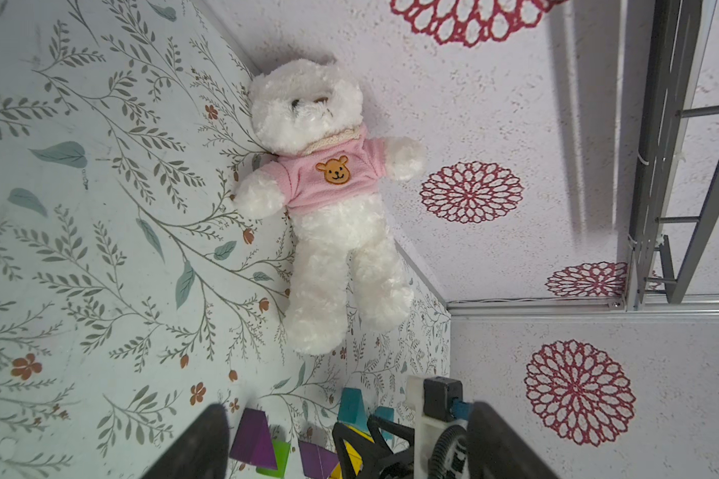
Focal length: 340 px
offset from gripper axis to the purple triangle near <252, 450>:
left 9.2 centimetres / down 22.6 centimetres
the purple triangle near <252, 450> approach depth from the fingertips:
13.1 centimetres
